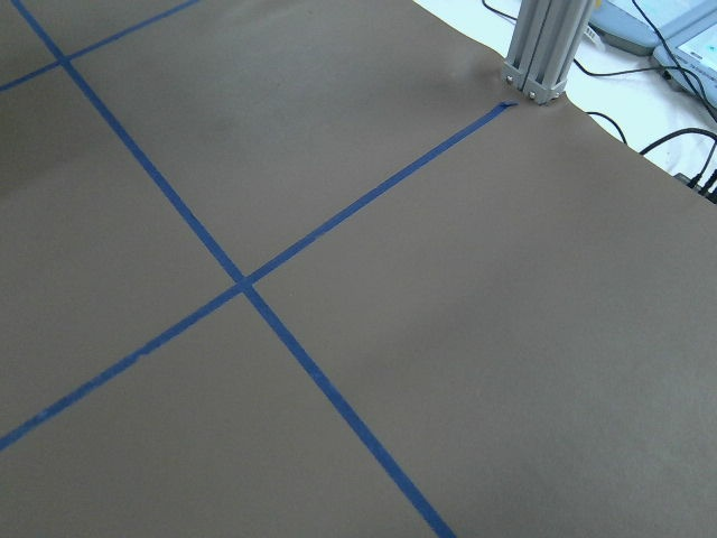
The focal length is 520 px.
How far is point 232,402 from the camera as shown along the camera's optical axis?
407 millimetres

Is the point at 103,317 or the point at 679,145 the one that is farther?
the point at 679,145

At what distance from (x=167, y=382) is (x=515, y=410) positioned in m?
0.277

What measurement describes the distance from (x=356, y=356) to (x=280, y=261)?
11.6 centimetres

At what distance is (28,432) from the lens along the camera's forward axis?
0.397 m

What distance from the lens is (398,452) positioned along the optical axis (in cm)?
38.7

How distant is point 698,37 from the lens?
0.746m

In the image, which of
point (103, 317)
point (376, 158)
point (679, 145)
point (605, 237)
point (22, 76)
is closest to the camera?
point (103, 317)

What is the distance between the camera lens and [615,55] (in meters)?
0.766

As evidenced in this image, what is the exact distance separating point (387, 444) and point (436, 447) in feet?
0.121

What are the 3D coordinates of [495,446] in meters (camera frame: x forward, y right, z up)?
(0.388, 0.102, -0.134)

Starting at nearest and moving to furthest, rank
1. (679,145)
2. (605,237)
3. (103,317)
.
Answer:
(103,317) < (605,237) < (679,145)

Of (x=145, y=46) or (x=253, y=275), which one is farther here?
(x=145, y=46)

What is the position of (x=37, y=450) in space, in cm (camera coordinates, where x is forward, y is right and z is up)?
(39.0, -24.4, -13.8)

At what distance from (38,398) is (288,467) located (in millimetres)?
209

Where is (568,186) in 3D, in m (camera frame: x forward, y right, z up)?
(0.514, 0.207, 0.080)

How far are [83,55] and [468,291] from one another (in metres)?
0.544

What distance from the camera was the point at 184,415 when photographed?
40.3 cm

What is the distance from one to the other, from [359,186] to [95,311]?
266 millimetres

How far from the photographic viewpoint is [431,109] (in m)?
0.572

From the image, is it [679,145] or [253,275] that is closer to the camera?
[253,275]

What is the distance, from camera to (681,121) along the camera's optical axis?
697 millimetres

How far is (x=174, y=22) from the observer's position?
0.659 metres
